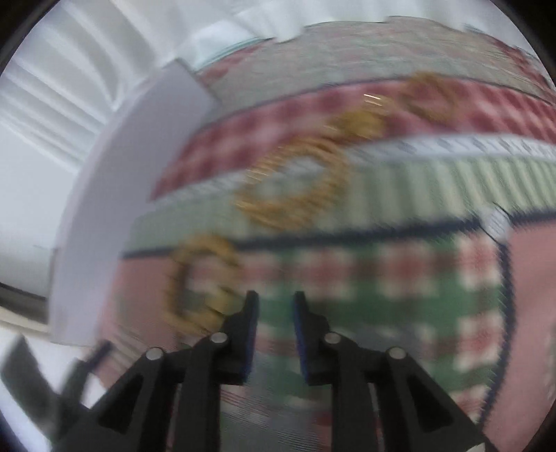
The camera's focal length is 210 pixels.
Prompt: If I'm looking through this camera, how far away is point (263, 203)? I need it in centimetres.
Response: 15.7 cm.

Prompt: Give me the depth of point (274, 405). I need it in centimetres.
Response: 10.9 cm.

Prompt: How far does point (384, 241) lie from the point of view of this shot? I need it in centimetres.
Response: 11.3 cm.

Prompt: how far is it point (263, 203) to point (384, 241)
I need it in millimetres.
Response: 89 mm.

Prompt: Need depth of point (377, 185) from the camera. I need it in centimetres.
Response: 12.5 cm.

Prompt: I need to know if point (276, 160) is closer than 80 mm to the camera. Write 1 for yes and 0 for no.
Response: 0

